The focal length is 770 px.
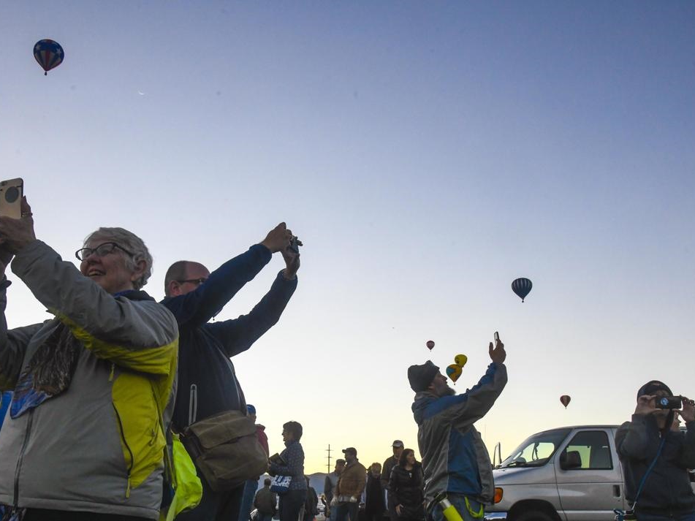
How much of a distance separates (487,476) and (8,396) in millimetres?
3469

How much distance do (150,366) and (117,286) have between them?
22.6 inches

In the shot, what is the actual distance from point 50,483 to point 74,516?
0.38ft

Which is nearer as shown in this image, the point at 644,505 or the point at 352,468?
the point at 644,505

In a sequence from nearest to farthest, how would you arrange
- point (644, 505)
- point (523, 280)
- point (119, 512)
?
1. point (119, 512)
2. point (644, 505)
3. point (523, 280)

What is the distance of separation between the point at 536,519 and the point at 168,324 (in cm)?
976

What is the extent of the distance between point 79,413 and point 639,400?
13.9 feet

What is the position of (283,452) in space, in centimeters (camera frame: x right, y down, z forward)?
(-89, 269, 1079)

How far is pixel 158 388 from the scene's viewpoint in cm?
238

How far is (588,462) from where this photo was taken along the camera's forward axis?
11260 mm

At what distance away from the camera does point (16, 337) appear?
258 centimetres

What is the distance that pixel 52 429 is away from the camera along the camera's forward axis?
86.1 inches

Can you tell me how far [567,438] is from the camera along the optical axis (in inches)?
452

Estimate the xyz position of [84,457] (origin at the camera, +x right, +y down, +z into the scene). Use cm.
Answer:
(-73, 55, 213)

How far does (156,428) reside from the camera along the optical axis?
2.30 m

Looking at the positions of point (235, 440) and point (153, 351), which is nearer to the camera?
point (153, 351)

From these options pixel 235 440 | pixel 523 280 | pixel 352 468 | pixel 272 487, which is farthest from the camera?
pixel 523 280

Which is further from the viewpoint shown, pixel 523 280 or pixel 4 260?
pixel 523 280

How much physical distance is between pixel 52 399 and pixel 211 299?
1.02 m

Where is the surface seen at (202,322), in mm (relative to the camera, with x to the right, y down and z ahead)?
(-620, 265, 3283)

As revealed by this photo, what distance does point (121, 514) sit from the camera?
216cm

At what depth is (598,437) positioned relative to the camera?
449 inches

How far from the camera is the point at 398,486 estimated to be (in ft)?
38.8
